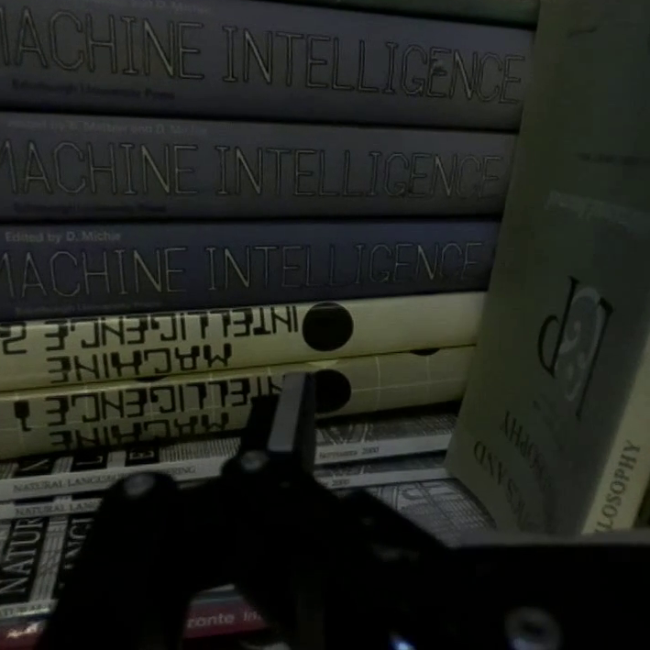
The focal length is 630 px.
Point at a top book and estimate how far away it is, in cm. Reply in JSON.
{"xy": [147, 52], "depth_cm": 22.5}
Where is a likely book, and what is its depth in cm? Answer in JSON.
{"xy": [4, 426], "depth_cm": 25.0}
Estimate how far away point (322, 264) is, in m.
0.27
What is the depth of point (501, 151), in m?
0.28
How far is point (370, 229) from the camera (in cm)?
27.4
